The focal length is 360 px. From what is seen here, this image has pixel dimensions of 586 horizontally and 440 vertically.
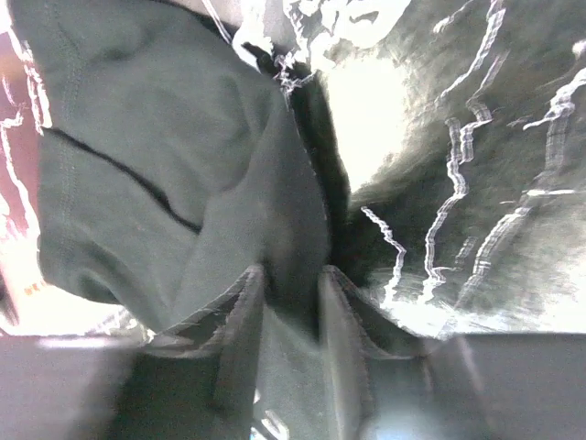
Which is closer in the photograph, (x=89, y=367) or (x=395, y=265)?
(x=89, y=367)

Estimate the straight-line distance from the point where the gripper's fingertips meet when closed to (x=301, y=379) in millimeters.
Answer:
56

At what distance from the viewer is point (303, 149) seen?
4.97 inches

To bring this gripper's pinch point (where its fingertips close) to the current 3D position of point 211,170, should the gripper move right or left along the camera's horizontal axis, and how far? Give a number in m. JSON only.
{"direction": "left", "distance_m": 0.034}

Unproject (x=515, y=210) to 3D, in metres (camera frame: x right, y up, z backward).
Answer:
(0.064, 0.004, -0.104)

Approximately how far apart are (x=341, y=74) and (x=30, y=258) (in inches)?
14.05

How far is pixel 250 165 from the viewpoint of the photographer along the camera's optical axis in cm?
13.7

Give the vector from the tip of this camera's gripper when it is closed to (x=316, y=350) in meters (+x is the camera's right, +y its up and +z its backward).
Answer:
(0.010, -0.034, -0.002)

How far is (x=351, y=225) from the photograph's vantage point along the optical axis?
136 mm

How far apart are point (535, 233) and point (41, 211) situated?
284mm

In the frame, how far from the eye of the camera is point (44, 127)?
0.22 m

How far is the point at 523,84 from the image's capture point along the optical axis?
0.296ft

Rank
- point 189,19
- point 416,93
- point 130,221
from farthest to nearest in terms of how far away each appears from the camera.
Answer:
point 130,221 → point 189,19 → point 416,93

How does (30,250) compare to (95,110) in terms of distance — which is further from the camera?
(30,250)

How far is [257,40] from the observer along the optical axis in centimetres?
12.3

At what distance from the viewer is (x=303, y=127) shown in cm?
12.8

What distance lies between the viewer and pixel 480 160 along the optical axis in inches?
4.06

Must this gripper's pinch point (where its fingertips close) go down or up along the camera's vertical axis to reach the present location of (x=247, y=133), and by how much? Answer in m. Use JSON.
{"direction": "up", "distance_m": 0.054}

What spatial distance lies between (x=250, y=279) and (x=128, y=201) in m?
0.11

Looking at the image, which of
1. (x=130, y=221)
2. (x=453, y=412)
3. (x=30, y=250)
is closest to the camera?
(x=453, y=412)

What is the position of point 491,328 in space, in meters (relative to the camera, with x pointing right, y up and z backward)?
(0.068, -0.036, -0.124)

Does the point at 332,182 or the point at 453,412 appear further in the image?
the point at 332,182

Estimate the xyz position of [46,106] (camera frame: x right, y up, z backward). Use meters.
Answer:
(-0.147, 0.069, -0.208)

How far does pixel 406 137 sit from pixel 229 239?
8.0 centimetres

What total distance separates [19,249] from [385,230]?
0.37 m

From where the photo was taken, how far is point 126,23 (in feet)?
0.47

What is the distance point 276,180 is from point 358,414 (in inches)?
3.32
